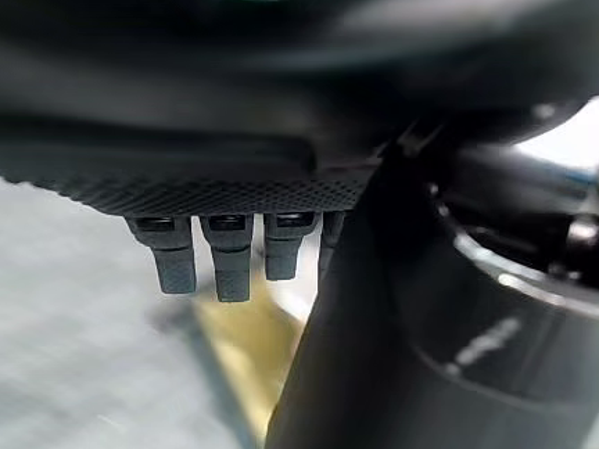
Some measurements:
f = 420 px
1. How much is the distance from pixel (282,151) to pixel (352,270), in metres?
I get 0.022 m.
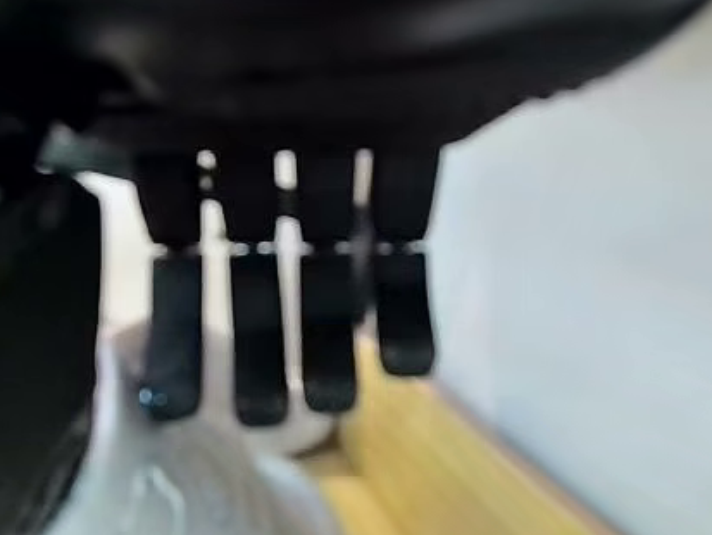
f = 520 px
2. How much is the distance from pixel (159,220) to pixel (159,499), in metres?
I get 0.052 m.
